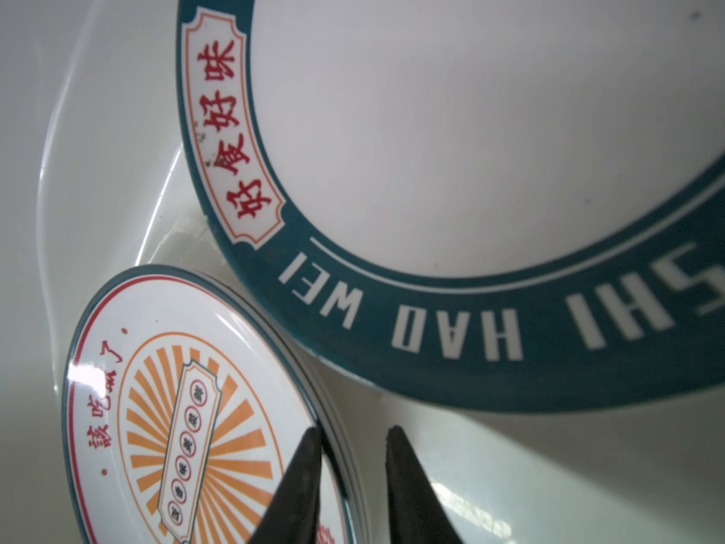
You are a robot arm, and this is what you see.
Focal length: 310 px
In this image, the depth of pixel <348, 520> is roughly ten centimetres.
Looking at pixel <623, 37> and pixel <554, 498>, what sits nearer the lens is pixel <623, 37>.
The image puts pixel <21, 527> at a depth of eighteen centimetres.
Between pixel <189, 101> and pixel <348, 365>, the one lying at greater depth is pixel <189, 101>.
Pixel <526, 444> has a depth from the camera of nine centimetres.
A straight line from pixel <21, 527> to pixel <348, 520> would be twenty-two centimetres long.
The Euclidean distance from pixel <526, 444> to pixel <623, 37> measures ten centimetres.
